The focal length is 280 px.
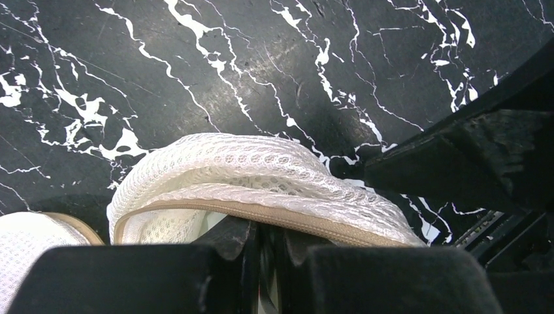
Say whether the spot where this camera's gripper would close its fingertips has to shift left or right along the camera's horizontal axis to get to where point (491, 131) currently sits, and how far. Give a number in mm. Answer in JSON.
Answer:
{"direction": "right", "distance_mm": 87}

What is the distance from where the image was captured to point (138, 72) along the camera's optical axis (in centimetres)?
20.3

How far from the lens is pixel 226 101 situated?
0.698 feet

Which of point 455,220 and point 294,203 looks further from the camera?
point 455,220

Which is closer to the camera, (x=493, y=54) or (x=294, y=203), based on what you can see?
(x=294, y=203)

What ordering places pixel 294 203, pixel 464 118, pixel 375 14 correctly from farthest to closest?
1. pixel 375 14
2. pixel 464 118
3. pixel 294 203

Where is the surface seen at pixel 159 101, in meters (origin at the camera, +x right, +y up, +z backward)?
(-0.082, 0.043, -0.207)

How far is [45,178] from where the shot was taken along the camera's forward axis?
0.658 ft

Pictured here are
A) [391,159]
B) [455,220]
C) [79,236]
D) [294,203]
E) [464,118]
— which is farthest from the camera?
[455,220]

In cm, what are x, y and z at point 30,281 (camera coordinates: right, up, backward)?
(-2.7, -1.4, -3.1)

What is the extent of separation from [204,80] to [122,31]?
66mm

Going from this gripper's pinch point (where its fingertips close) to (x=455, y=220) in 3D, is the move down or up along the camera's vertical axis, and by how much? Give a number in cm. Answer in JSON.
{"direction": "down", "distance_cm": 3.5}

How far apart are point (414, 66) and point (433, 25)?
0.121 feet

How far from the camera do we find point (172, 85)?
0.21 meters

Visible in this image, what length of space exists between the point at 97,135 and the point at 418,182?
0.691ft

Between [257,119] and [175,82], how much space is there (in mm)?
66

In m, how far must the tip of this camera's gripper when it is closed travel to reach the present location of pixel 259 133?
0.08

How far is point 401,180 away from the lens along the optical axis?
14.2 centimetres

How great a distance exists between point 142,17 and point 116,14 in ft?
0.06

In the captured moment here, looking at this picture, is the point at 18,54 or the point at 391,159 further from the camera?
the point at 18,54

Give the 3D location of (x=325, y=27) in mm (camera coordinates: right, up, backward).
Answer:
(41, 103, -218)

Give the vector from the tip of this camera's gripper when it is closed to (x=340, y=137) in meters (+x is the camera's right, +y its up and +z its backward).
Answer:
(0.057, 0.037, -0.077)

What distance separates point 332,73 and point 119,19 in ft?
0.53

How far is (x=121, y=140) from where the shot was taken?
0.20 m

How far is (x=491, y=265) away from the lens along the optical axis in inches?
9.78

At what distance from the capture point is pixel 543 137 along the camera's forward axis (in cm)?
10.2

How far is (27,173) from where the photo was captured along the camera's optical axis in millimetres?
199
